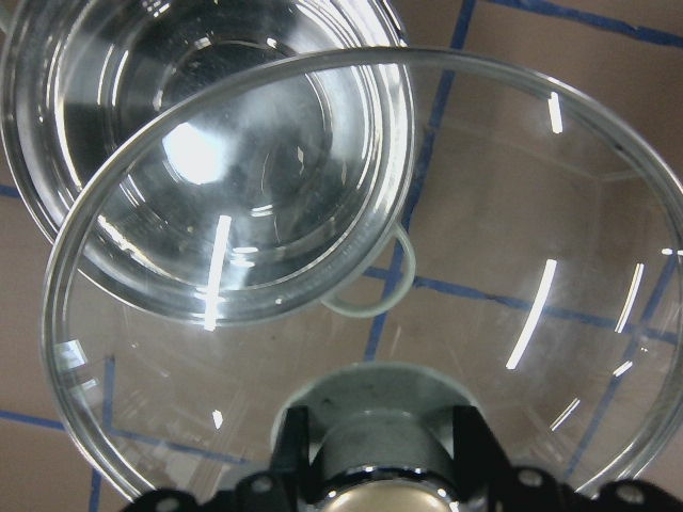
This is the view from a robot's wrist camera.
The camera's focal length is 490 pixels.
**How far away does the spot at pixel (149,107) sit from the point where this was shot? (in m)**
0.360 m

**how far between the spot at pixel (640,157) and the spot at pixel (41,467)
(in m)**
0.604 m

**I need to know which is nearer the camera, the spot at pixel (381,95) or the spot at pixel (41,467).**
the spot at pixel (381,95)

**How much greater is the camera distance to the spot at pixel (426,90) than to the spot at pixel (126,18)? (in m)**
0.085 m

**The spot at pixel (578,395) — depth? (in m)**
0.441 m

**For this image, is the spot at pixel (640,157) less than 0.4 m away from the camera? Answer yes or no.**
yes

